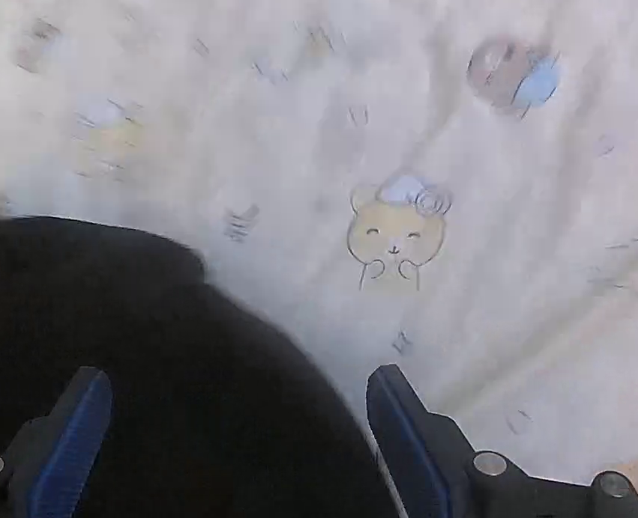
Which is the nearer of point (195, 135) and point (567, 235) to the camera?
point (567, 235)

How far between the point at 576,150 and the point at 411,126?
0.284 ft

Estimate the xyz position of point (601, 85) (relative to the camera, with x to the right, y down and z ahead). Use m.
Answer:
(0.158, -0.091, 0.204)

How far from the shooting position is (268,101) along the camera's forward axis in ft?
0.793

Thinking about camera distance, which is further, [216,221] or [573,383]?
[216,221]

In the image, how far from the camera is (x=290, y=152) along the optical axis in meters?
0.232

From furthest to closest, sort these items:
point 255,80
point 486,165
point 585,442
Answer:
1. point 255,80
2. point 486,165
3. point 585,442

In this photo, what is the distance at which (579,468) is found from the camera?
163mm

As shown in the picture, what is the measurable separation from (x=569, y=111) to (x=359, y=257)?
13.6 centimetres

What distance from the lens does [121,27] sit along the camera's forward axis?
0.275 m

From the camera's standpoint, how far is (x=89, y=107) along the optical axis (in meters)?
0.260

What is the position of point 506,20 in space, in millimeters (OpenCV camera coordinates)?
(114, -134, 225)

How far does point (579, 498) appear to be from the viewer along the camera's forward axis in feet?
0.233

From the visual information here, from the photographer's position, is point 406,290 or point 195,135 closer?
point 406,290

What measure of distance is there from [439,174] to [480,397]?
0.103 m

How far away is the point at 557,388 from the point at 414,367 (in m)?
0.066

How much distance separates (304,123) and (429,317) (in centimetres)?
11.7

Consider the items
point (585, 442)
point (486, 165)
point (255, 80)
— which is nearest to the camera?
point (585, 442)

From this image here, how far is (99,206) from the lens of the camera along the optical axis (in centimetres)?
23.9

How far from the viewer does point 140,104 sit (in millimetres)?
255

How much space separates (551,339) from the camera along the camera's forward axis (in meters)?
0.182

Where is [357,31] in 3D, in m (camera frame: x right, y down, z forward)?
(0.026, -0.130, 0.243)

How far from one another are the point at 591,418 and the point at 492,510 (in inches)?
5.39
